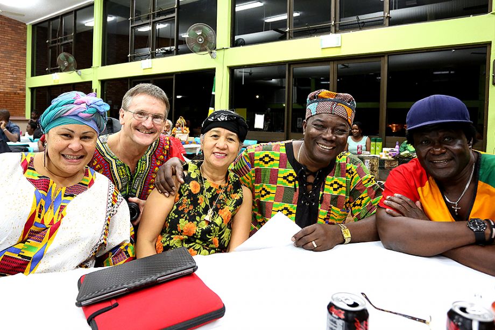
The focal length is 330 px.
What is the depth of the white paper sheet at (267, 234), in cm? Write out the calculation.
Endpoints: (236, 251), (281, 212)
Physical span ≈ 26.7 cm
Apparent span = √((281 - 236)² + (251 - 212)²) = 60 px
Distance = focal length · physical span / apparent span = 330 · 26.7 / 60 = 146.8 cm
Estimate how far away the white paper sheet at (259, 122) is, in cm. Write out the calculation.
Endpoints: (259, 114), (258, 128)
Physical span ≈ 34.0 cm
Apparent span = √((259 - 258)² + (128 - 114)²) = 14 px
Distance = focal length · physical span / apparent span = 330 · 34.0 / 14 = 801.4 cm
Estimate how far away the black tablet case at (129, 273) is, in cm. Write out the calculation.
Endpoints: (78, 292), (193, 258)
Physical span ≈ 34.5 cm
Apparent span = √((193 - 78)² + (292 - 258)²) = 120 px
Distance = focal length · physical span / apparent span = 330 · 34.5 / 120 = 94.9 cm
